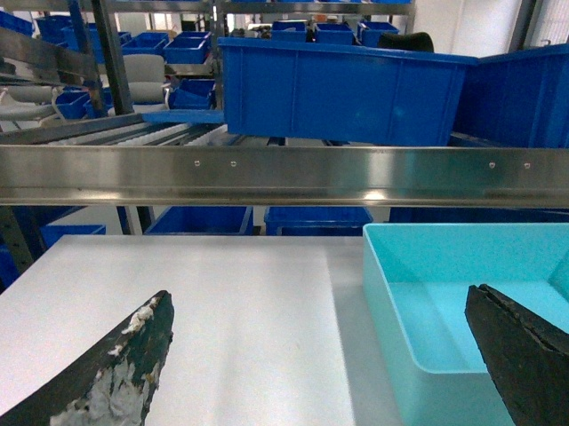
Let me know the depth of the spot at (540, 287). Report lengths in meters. The depth is 0.533m.
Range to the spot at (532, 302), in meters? About 0.506m from the camera.
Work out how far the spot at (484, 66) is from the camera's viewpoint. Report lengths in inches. Roughly 29.0in.
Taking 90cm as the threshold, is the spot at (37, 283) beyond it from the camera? No.
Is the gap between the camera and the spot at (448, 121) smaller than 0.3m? No.
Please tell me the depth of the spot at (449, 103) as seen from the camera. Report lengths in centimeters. It's about 68.2cm away.
